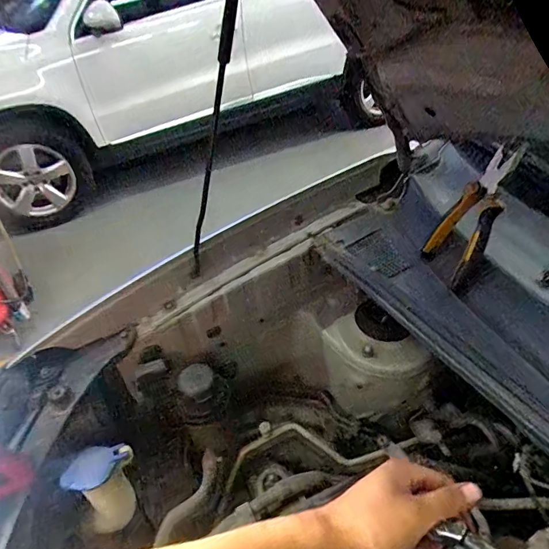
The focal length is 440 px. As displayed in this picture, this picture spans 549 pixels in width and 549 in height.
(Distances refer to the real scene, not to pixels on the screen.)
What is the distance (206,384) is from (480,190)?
1.478ft

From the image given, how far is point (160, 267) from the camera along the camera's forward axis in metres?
0.659

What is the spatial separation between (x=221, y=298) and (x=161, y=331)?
10.2 centimetres

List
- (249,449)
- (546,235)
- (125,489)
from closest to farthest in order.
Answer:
(546,235) → (125,489) → (249,449)

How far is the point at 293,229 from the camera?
759 mm

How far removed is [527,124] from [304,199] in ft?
1.129

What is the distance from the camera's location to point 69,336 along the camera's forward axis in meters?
0.614

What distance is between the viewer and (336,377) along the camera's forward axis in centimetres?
75.8

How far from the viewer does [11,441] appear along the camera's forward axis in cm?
52.2

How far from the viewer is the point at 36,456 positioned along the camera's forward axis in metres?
0.539

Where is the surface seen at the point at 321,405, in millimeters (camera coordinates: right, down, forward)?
(84, 232, 777)

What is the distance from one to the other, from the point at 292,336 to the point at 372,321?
14.2 centimetres

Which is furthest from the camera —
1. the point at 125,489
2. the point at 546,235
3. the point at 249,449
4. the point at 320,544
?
the point at 249,449

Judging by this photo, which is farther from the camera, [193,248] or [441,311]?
[193,248]

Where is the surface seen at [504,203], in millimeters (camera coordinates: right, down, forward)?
(278, -86, 530)

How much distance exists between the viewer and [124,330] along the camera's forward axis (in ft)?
2.079

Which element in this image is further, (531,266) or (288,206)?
(288,206)

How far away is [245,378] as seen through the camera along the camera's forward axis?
744mm

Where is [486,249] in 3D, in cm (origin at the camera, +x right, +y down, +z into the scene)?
(26.2, -3.1, 54.2)

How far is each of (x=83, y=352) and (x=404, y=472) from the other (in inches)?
17.87

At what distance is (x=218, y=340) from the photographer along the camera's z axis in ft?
2.319

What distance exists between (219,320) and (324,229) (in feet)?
0.766
